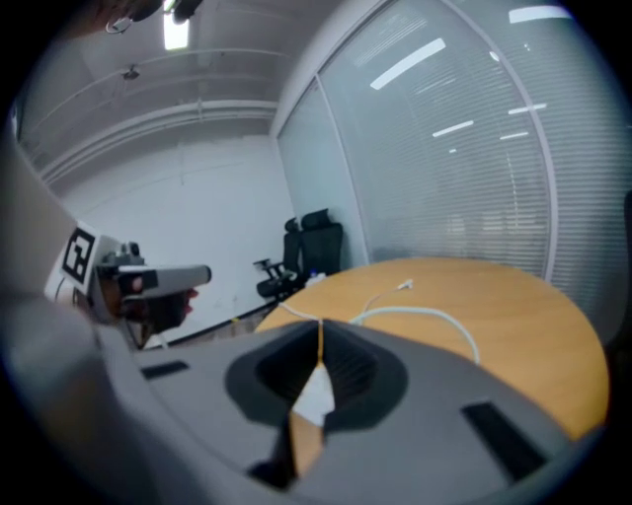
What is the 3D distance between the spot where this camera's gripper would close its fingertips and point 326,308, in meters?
0.422

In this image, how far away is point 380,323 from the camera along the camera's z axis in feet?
1.171

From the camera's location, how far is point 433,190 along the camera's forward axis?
1.983ft

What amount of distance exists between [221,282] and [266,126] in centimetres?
239.0

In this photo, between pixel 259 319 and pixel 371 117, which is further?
pixel 259 319

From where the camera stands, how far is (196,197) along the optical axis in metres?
1.482

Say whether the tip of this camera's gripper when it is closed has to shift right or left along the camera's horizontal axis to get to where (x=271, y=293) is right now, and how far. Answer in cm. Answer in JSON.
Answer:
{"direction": "left", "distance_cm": 52.8}

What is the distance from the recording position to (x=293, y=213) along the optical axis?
205.9 centimetres

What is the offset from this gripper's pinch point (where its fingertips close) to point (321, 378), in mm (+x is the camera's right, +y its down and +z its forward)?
(10, 178, 109)

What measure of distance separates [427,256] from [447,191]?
353 mm

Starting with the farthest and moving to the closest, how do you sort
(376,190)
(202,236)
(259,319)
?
1. (259,319)
2. (202,236)
3. (376,190)

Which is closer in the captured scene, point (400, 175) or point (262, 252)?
point (400, 175)

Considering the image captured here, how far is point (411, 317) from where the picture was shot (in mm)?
341

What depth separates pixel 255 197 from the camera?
1.863 m

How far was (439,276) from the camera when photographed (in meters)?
0.484

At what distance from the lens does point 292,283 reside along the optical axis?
164.7 centimetres

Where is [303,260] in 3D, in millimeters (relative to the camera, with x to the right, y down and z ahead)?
(-159, 124, 1488)

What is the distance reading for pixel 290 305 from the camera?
575mm

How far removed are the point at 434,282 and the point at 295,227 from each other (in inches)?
63.49

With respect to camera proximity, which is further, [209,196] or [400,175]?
[209,196]

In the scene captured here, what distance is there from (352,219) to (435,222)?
62.0 centimetres

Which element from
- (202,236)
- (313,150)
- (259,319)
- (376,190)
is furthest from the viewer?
(259,319)

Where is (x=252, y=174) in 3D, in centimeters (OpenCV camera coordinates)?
(-92.2, -102.7, 181.8)

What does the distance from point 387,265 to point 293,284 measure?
1.171 metres

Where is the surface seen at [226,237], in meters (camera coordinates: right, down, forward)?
(-1.179, -0.146, 1.709)

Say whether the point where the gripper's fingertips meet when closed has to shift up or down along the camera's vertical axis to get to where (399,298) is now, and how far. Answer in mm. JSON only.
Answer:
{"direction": "down", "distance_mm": 110}

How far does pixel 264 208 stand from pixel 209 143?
1.217 m
